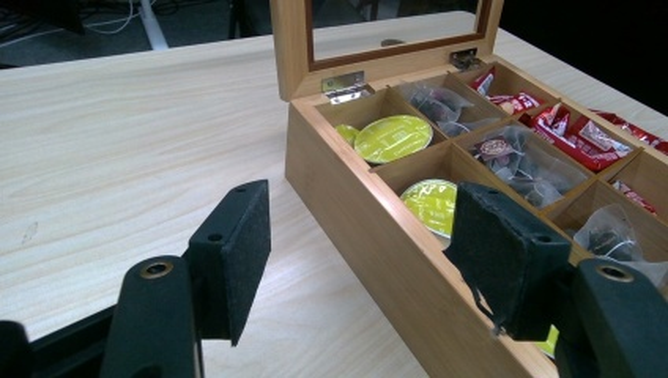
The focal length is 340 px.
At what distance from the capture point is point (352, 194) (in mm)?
201

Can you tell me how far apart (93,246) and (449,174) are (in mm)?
241

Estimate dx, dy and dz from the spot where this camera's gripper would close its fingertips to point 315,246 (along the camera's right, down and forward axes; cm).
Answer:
(-2.2, 3.3, 13.0)

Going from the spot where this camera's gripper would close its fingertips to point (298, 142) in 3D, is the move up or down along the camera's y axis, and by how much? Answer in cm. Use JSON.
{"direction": "up", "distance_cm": 4.0}

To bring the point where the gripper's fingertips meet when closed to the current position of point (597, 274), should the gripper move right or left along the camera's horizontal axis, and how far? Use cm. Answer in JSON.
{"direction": "right", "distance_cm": 4.0}

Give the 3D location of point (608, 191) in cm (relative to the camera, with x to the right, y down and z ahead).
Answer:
(17.8, 0.1, 21.9)

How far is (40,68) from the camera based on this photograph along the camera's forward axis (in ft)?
1.11

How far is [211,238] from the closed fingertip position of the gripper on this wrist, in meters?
0.06

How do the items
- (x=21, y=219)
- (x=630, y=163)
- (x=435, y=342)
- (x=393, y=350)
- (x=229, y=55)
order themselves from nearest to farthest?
(x=435, y=342) < (x=393, y=350) < (x=21, y=219) < (x=630, y=163) < (x=229, y=55)

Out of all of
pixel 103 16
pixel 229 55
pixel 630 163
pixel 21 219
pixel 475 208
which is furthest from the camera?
pixel 103 16

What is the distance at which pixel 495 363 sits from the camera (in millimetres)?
145

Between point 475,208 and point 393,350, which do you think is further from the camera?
point 393,350

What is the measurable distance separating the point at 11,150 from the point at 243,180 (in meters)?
0.18

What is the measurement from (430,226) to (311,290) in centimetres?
9.1

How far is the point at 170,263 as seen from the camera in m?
0.07

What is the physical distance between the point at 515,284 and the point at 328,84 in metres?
0.20

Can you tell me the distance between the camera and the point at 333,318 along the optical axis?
0.690ft

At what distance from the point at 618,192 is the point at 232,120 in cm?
30.6

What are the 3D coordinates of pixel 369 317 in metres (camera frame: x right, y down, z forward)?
(0.022, 0.080, 0.214)

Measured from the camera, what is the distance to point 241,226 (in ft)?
0.25

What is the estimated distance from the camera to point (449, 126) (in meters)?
0.24

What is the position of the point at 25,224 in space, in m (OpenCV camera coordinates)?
(-0.204, 0.023, 0.224)

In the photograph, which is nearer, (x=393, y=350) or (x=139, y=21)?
(x=393, y=350)

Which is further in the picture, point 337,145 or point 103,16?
point 103,16

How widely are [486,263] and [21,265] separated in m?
0.26

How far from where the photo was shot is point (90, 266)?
0.21m

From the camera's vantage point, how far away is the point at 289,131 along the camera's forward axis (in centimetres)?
24.9
